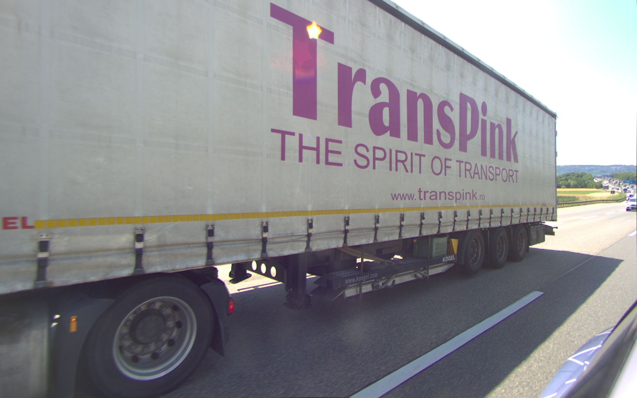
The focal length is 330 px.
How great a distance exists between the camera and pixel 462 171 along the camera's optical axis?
576cm

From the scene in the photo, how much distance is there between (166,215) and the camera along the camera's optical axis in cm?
244

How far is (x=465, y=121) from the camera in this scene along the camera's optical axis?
5911 millimetres

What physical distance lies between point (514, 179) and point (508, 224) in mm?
1067

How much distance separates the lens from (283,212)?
10.3 feet

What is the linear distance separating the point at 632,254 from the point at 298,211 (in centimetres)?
1009

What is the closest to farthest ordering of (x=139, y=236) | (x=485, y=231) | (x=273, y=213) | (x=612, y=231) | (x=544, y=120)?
(x=139, y=236) < (x=273, y=213) < (x=485, y=231) < (x=544, y=120) < (x=612, y=231)

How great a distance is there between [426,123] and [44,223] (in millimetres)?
4667

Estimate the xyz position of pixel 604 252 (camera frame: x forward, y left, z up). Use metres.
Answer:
(8.96, -7.90, -1.51)

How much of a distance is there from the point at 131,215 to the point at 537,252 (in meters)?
10.1

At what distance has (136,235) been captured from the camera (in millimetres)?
2369

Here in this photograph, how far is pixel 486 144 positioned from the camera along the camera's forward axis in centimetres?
646

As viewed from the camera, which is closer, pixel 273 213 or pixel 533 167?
pixel 273 213

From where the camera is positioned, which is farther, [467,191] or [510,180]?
[510,180]

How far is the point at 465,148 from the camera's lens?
231 inches

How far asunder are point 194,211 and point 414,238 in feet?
13.4

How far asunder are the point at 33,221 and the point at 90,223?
0.29 metres

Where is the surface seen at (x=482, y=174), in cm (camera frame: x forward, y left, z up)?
(635, -324, 39)

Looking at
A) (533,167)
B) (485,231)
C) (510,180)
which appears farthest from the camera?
(533,167)

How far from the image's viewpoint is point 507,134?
7.13 metres

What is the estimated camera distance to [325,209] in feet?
11.4

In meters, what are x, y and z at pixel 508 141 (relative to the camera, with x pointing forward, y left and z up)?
(7.23, -4.27, 1.13)

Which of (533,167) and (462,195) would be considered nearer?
(462,195)
